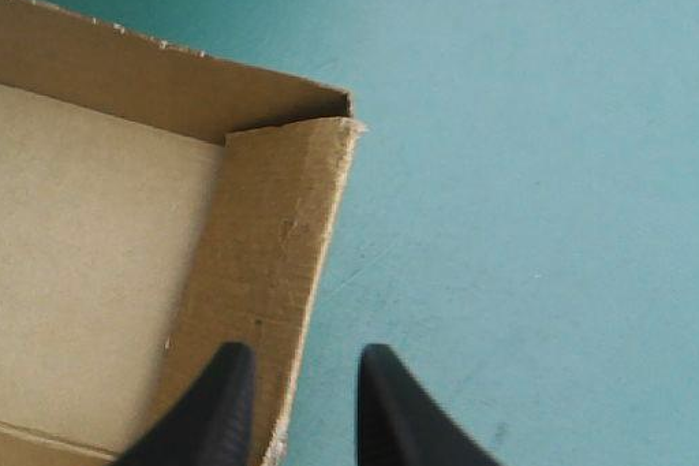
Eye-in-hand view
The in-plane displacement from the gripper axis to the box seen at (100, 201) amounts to 0.107 metres left and 0.047 metres down.
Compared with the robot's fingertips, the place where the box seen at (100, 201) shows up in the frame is higher.
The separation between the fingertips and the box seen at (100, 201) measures 0.263 metres.
